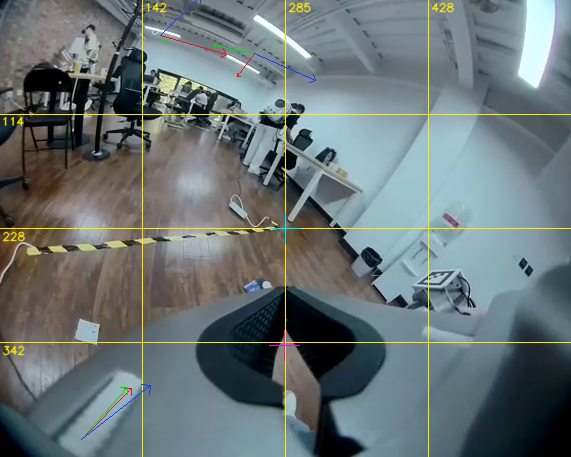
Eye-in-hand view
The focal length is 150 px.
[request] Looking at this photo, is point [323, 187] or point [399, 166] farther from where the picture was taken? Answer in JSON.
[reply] {"result": "point [323, 187]"}
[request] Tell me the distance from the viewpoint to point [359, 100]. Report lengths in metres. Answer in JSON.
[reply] {"result_m": 2.02}
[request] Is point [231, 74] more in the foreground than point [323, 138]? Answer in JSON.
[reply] {"result": false}
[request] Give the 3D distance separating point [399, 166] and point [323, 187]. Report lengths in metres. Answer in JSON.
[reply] {"result_m": 1.34}
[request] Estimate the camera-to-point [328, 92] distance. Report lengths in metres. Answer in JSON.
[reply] {"result_m": 2.52}
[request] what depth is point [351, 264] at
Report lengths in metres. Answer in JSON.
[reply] {"result_m": 1.76}
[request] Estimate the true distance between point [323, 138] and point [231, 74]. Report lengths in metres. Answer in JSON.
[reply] {"result_m": 4.21}
